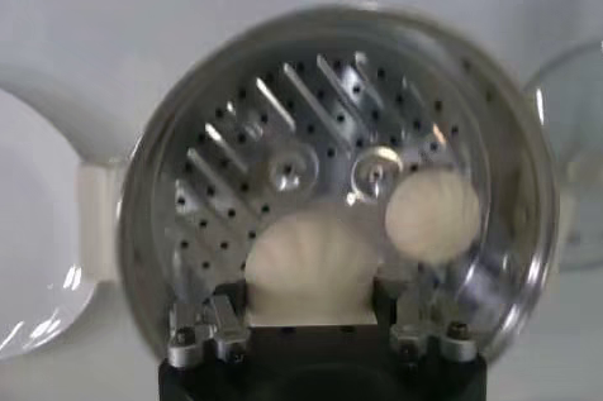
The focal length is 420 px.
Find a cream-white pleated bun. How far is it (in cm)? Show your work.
Pixel: (432, 208)
Endpoints: (385, 216), (479, 216)
Size in pixels = 479 - 385 = 94 px
Actual size: about 7.3 cm
Depth = focal length * actual size / size in pixels = 420 * 7.3 / 94 = 32.6 cm
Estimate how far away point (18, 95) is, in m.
0.43
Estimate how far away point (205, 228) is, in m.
0.34
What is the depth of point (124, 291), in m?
0.27
